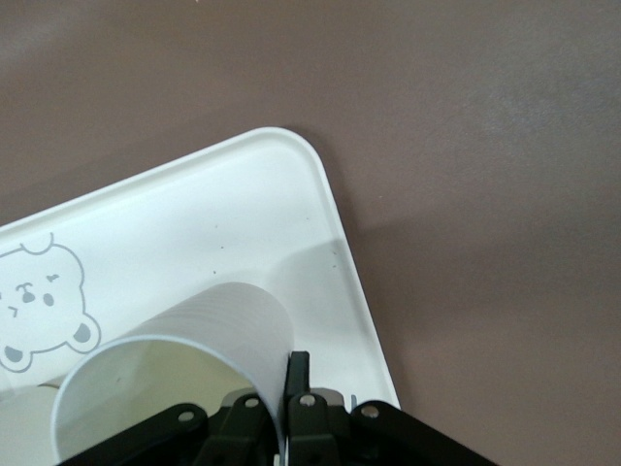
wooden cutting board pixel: not in this picture
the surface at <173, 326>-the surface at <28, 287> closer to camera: the surface at <173, 326>
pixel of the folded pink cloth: no folded pink cloth visible
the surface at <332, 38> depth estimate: 217 millimeters
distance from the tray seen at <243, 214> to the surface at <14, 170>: 172 millimeters
